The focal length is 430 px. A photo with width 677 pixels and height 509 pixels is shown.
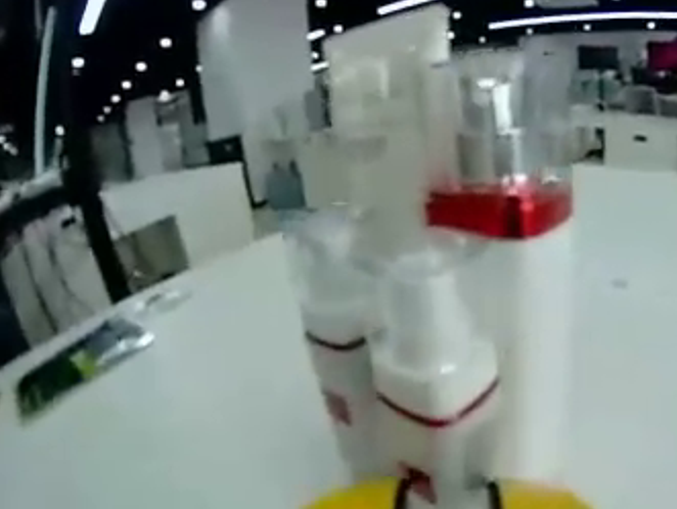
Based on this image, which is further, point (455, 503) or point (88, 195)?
point (88, 195)

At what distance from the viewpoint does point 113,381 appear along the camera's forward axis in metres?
0.328

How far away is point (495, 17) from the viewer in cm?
485.9

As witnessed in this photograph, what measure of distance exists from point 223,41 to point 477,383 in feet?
15.843

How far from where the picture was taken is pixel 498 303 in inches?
4.24

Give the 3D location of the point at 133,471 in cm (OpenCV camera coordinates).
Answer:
(-13.5, 12.5, 22.0)

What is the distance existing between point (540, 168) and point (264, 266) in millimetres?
445

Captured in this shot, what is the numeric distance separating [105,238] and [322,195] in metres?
3.174

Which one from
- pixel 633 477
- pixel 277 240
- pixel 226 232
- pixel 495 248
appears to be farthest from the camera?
pixel 226 232

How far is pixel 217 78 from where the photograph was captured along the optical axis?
14.245ft

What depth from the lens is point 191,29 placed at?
4.605 meters

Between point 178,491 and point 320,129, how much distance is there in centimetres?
397.8

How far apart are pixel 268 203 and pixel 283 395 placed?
14.254 feet

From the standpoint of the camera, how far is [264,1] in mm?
4159

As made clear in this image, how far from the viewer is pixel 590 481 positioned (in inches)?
5.79

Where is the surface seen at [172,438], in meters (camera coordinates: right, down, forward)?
(-0.113, 0.112, 0.245)

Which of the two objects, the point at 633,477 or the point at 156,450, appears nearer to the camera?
the point at 633,477

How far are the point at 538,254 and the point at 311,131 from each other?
408.6 centimetres

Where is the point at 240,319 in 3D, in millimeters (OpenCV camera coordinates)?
(-93, 58, 391)

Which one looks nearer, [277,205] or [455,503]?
[455,503]

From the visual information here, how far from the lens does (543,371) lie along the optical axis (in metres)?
0.114

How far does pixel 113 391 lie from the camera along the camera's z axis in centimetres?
31.2

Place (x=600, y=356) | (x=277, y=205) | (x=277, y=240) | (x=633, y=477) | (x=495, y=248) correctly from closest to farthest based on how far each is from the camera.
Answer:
(x=495, y=248), (x=633, y=477), (x=600, y=356), (x=277, y=240), (x=277, y=205)
